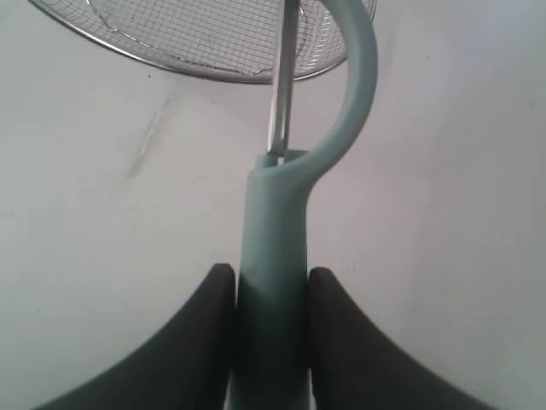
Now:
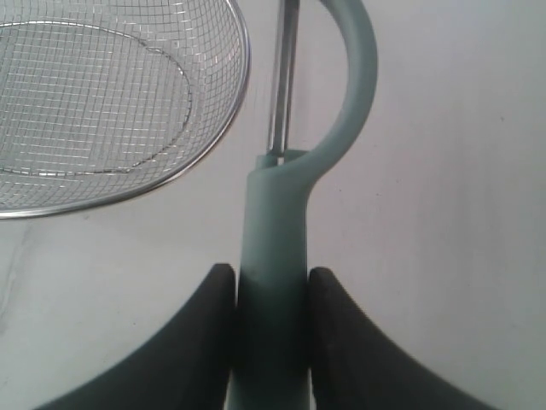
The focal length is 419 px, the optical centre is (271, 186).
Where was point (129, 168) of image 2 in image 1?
[251, 74]
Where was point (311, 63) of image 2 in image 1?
[400, 32]
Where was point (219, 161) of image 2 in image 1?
[317, 86]
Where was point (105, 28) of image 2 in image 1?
out of view
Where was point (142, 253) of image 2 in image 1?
[249, 139]
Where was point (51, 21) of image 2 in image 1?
out of view
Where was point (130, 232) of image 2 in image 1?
[241, 121]
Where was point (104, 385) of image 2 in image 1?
on the gripper
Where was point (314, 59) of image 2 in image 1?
[402, 29]
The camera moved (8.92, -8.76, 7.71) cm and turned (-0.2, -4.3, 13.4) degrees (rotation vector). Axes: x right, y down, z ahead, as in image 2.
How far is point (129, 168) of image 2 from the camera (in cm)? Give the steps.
In image 1: (251, 74)
Lens distortion: small
Corrected for the turn = (251, 74) rotated by (0.2, 4.3, -13.4) degrees = (257, 77)
Parallax in x = 257 - 129 = 128 px
Pixels from centre = 257 - 271 = -14 px
Depth = (focal length × move right - pixels from centre × move ahead) / parallax = (419 × 8.92 - (-14) × 7.71) / 128 = (3737.48 - (-107.94)) / 128 = 3845.42 / 128 = 30.0 cm
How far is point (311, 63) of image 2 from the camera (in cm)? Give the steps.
In image 1: (400, 32)
Lens distortion: small
Corrected for the turn = (400, 32) rotated by (0.2, 4.3, -13.4) degrees = (394, -3)
Parallax in x = 394 - 311 = 83 px
Pixels from centre = 394 - 271 = 123 px
Depth = (focal length × move right - pixels from centre × move ahead) / parallax = (419 × 8.92 - 123 × 7.71) / 83 = (3737.48 - 948.33) / 83 = 2789.15 / 83 = 33.6 cm
